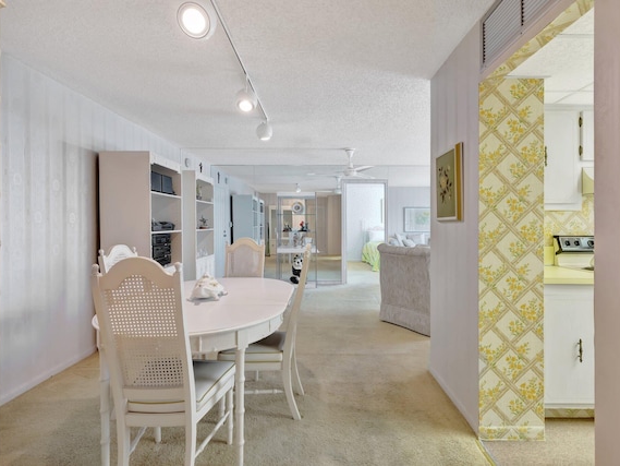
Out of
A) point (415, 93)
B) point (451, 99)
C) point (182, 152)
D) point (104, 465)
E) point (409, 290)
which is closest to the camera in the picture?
point (104, 465)

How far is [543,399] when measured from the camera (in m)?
2.00

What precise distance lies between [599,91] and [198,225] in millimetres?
4813

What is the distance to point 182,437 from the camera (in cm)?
204

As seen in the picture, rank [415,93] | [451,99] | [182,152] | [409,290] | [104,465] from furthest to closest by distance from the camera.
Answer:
[182,152] > [409,290] > [415,93] > [451,99] > [104,465]

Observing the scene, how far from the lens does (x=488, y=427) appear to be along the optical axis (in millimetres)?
1995

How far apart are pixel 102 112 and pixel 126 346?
3.01 metres

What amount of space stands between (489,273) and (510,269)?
128 millimetres

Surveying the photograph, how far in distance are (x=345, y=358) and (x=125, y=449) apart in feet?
6.60

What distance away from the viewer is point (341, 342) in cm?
364

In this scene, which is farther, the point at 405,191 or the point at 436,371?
the point at 405,191

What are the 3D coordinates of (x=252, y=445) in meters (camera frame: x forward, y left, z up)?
(1.95, 0.31, -1.14)

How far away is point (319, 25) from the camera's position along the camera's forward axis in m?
2.12

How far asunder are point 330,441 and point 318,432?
10 cm

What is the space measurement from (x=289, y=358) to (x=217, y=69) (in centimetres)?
214

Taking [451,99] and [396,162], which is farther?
[396,162]

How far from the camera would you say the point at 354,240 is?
9.18 metres

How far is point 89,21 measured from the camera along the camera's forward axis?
82.3 inches

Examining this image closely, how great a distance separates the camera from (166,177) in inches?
161

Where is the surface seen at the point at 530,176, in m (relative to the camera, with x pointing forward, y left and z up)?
(2.01, -1.25, 0.32)

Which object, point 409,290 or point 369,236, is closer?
point 409,290

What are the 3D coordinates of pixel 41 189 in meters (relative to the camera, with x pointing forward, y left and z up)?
(2.86, 2.08, 0.34)

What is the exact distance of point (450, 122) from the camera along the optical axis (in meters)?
2.44
